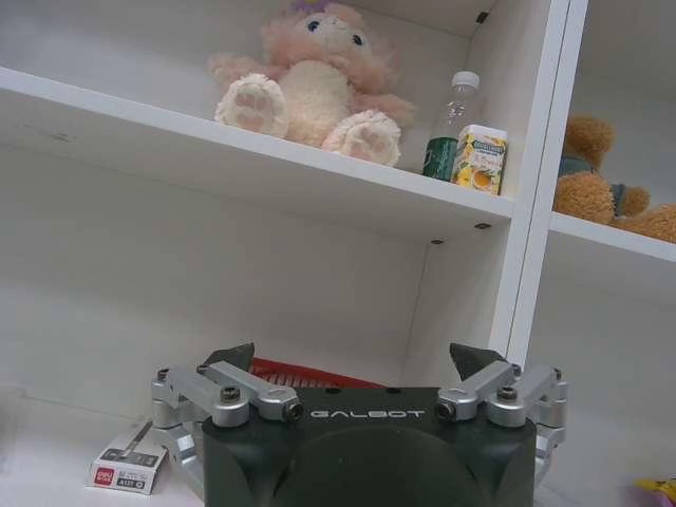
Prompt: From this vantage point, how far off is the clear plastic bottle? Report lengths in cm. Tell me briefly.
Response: Maybe 49.8 centimeters.

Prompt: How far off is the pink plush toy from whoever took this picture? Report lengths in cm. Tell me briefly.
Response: Roughly 48.5 centimeters from the viewpoint.

